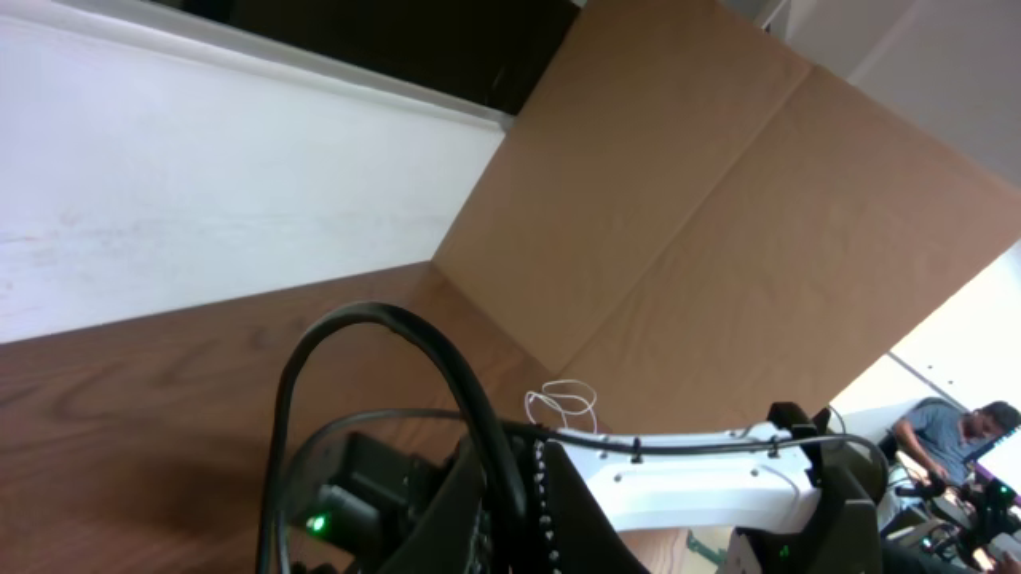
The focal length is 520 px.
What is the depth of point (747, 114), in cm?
88.9
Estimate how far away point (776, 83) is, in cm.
86.0
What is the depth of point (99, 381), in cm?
57.4
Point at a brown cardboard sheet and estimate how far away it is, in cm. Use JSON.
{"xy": [667, 82], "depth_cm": 93.8}
